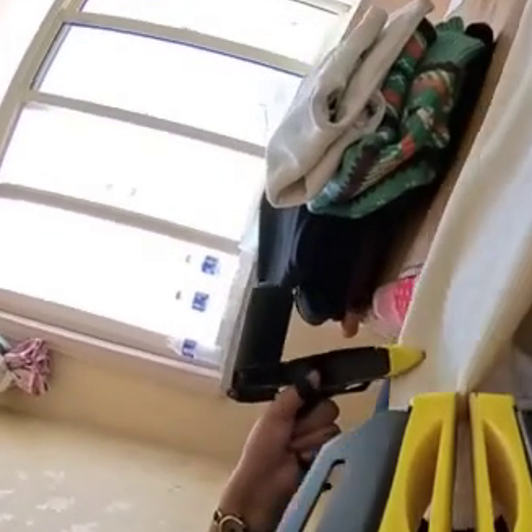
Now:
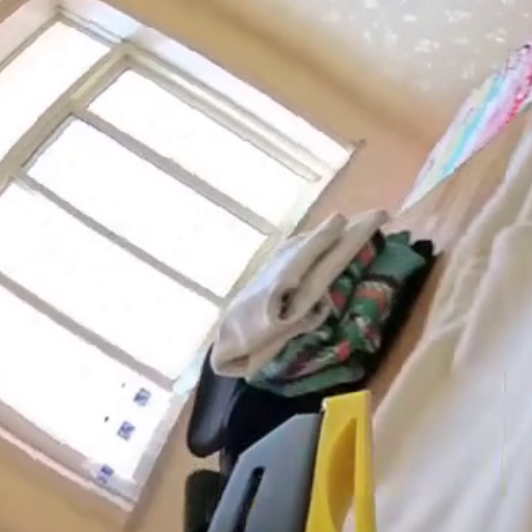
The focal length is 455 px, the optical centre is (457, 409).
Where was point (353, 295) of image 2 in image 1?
[409, 90]
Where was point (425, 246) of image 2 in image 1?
[481, 30]
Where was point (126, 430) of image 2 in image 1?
[200, 301]
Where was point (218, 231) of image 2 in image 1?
[252, 84]
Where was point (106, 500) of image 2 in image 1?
[194, 373]
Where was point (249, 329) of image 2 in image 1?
[299, 146]
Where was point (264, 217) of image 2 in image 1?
[297, 58]
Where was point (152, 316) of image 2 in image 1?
[202, 185]
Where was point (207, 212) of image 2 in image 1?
[235, 69]
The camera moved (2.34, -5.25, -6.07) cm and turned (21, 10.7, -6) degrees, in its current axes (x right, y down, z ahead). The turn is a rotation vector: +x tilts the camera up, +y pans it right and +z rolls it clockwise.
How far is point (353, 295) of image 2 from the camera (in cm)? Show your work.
Match in image 1: (409, 90)
Lens distortion: too large to triangulate
Depth ≈ 72.4 cm
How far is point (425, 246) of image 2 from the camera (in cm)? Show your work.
Match in image 1: (481, 30)
Lens distortion: too large to triangulate
Depth ≈ 79.5 cm
